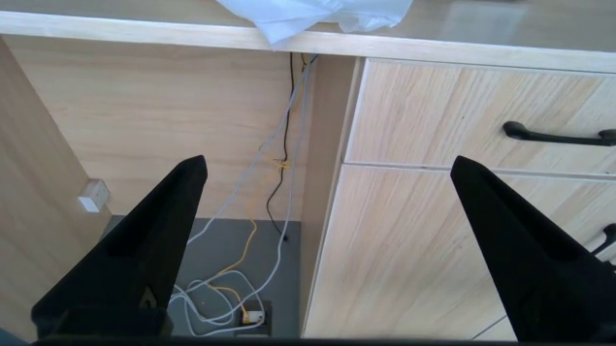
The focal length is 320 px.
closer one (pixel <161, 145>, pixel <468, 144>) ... pixel <468, 144>
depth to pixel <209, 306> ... 1100 mm
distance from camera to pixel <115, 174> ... 1159 mm
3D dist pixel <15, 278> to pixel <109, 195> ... 388 mm
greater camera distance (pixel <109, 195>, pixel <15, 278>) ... pixel <109, 195>
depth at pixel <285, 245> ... 1251 mm
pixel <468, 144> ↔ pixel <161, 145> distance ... 948 mm
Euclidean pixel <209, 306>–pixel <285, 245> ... 341 mm
